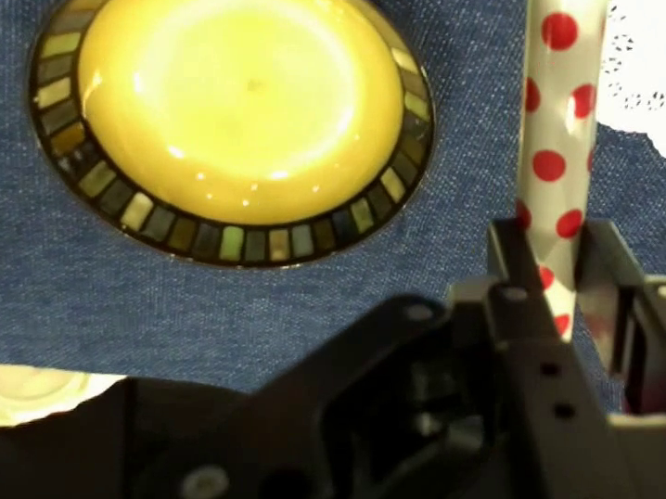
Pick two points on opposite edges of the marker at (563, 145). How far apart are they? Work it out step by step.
Real size: about 1.7 cm
Edge pixels: (519, 142), (593, 148)
Size in pixels = sqrt((593 - 519)^2 + (148 - 142)^2) = 74 px
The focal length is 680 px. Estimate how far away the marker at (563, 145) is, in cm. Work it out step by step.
Depth = focal length * real size / size in pixels = 680 * 1.7 / 74 = 15.6 cm
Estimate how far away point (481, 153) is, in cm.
43.8
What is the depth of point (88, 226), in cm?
44.2
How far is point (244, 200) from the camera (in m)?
0.404
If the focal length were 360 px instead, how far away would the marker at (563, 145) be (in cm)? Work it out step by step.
Depth = focal length * real size / size in pixels = 360 * 1.7 / 74 = 8.3 cm
